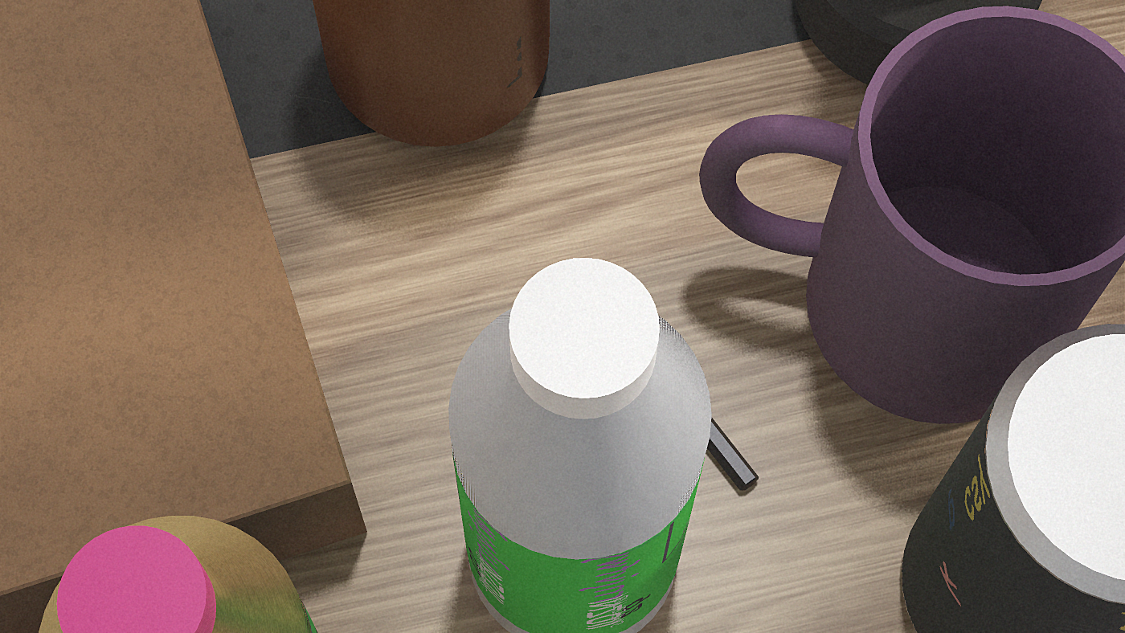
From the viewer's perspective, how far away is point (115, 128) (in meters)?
0.55

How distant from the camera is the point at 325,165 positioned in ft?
1.97

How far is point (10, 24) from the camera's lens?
56.1 centimetres

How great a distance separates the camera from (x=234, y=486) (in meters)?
0.51

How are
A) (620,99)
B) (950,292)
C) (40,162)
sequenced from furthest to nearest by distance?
(620,99), (40,162), (950,292)

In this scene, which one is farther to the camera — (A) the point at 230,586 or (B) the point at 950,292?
(B) the point at 950,292

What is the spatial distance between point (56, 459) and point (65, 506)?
1.3cm

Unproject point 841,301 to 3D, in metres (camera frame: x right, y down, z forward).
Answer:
(0.076, -0.004, 0.542)

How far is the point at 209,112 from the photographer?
1.810 ft

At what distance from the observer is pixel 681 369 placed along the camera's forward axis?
0.43 meters

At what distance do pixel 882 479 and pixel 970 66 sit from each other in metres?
0.12

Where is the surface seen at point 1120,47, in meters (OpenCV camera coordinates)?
(0.173, -0.084, 0.618)

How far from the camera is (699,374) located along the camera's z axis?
44.6 centimetres

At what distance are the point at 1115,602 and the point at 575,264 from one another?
14.3cm

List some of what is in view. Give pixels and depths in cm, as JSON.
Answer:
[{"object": "mug", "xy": [976, 183], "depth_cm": 58.9}]

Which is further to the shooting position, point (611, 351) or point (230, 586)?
point (230, 586)

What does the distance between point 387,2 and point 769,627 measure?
20.0 cm

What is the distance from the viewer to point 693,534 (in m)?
0.56
